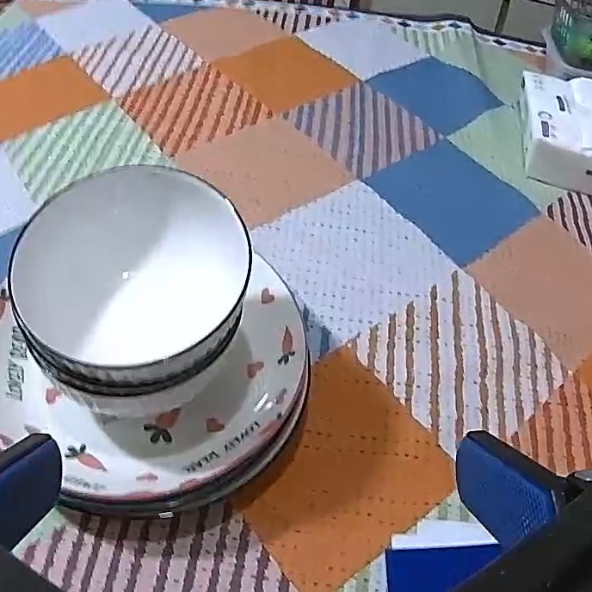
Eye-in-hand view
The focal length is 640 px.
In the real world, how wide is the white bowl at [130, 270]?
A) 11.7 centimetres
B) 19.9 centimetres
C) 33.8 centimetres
A
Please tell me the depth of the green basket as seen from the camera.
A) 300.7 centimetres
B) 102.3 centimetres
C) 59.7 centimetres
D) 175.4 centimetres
C
